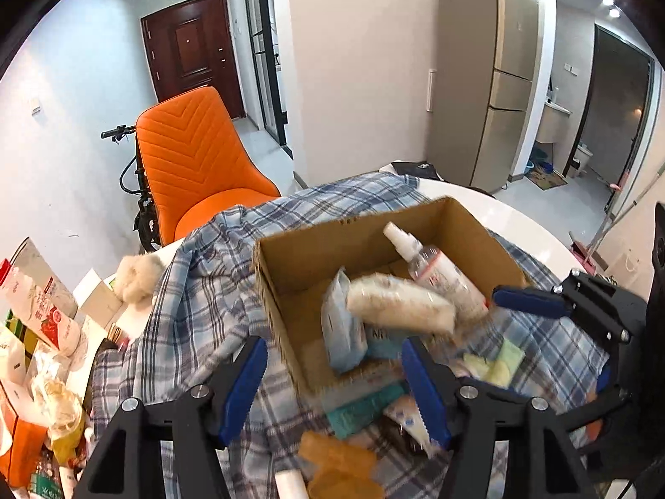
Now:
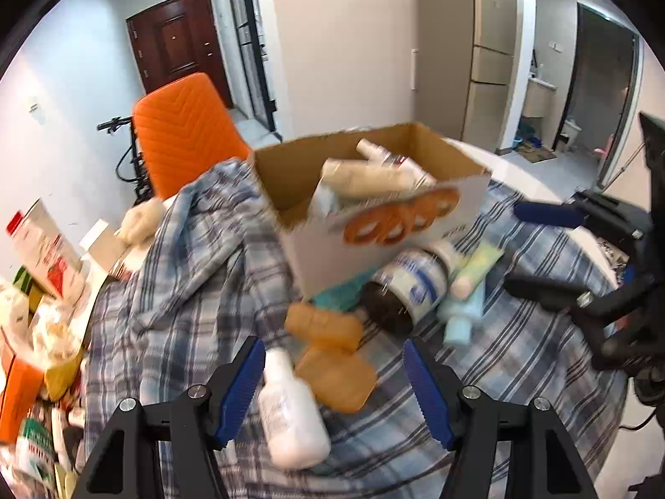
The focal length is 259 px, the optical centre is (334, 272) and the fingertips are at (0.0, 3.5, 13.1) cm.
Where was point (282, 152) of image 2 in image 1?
[293, 240]
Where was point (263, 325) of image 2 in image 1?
[274, 441]
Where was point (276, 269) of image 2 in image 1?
[285, 377]
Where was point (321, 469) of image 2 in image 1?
out of view
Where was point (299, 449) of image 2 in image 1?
out of view
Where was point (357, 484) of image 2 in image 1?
out of view
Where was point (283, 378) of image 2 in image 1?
out of view
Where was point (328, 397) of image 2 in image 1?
out of view
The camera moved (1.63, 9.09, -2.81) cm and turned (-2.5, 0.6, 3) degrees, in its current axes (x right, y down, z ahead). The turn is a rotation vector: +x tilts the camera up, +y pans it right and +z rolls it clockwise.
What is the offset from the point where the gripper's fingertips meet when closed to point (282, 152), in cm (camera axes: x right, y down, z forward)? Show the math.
In image 1: (293, 240)
Lens distortion: too large to triangulate
Depth: about 24.8 cm
Right of the camera: about -5.5 cm
Down from the camera: about -12.6 cm
From the fingertips = (right, down, depth) - fingertips = (-5.5, -12.6, 24.8) - (0.0, 3.5, 13.1) = (-5.5, -16.1, 11.7) cm
Between the fingers? no
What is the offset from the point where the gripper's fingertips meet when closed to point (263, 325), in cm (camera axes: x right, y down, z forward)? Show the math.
In image 1: (274, 441)
Lens distortion: too large to triangulate
Depth: about 21.3 cm
Right of the camera: about -6.1 cm
Down from the camera: about 4.5 cm
From the fingertips = (right, down, depth) - fingertips = (-6.1, 4.5, 21.3) - (0.0, 3.5, 13.1) = (-6.1, 1.0, 8.2) cm
Between the fingers? no
